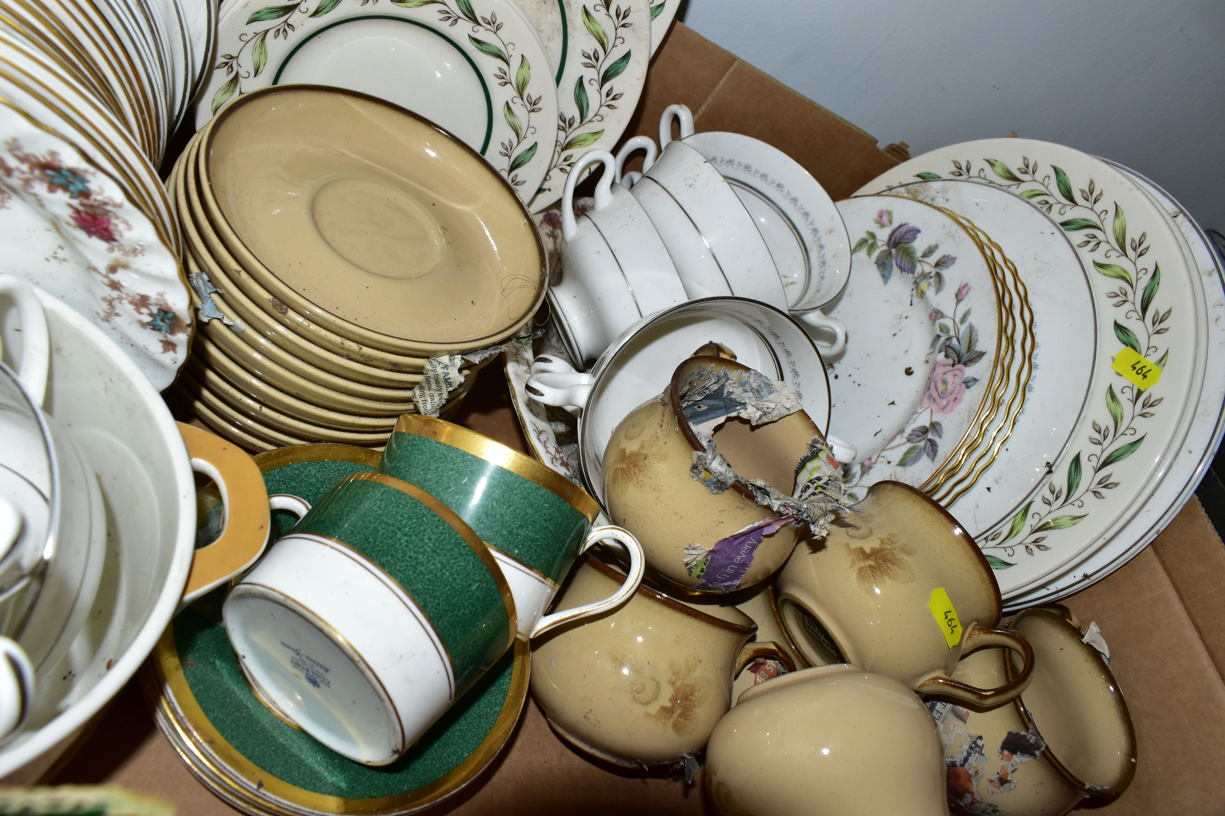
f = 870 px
Give me the depth of the green and gold teacup located at (370, 617). 28.6 cm
Depth ordering question: the green leaf patterned plate located at (1123, 326) in front of the stacked saucer located at (342, 266) relative to the camera? no
Work out how far the white teacup located at (608, 266) is from the camera's viewpoint. 44.8 cm
From where this photo was taken, how far away is the point at (1036, 178)? 51.0 cm
Tell me how far into the scene the tan teacup located at (639, 672) sits, measured from the camera. 37.7 cm
Depth reading at the point at (1211, 413)? 43.5 cm
